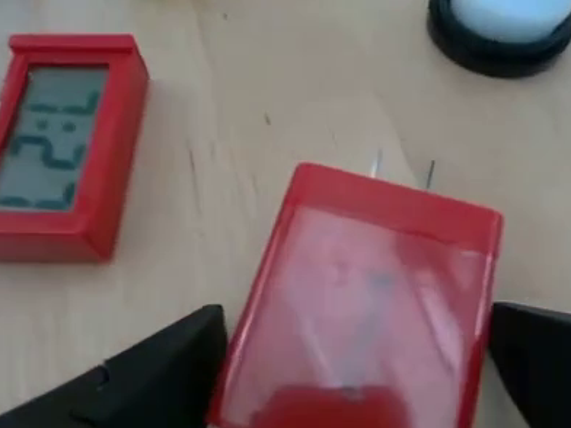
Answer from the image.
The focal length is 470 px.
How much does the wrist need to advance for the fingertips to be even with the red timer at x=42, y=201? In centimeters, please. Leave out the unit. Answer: 1.3
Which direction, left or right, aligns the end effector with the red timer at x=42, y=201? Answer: left
